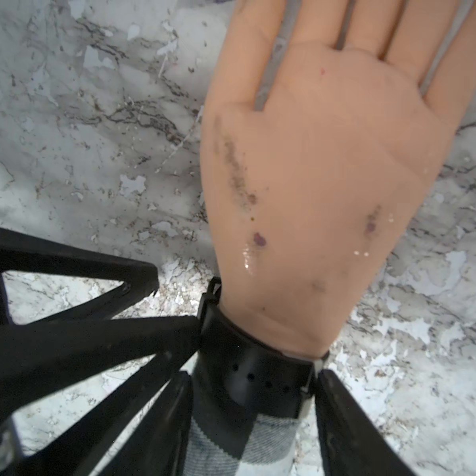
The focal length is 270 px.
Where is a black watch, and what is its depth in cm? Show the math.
Pixel: (264, 379)
Endpoints: (201, 325), (309, 399)
Span in pixels = sqrt((309 - 201)**2 + (399 - 325)**2) = 131 px
Actual span ~ 4.8 cm
Distance = focal length * actual span / span in pixels = 270 * 4.8 / 131 = 9.9 cm
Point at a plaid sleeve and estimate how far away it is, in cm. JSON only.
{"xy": [240, 442], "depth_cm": 9.9}
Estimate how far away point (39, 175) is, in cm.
15.3
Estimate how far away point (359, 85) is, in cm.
9.2
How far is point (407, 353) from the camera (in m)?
0.137
